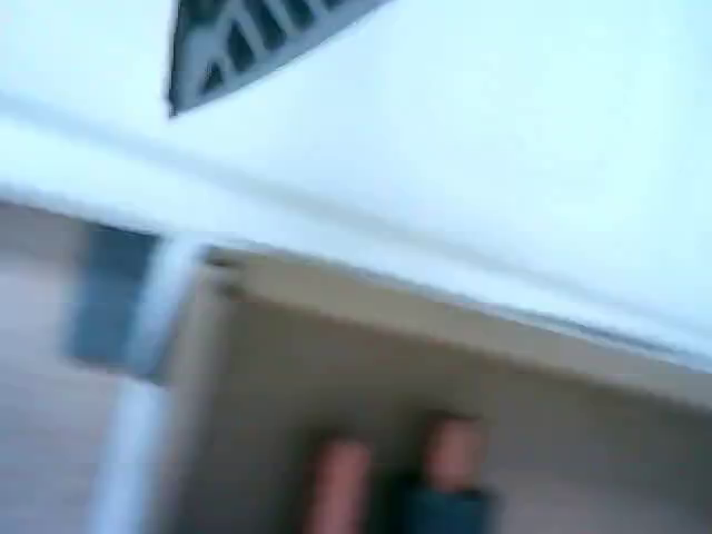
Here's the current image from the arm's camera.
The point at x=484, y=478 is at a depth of 20.4 cm.
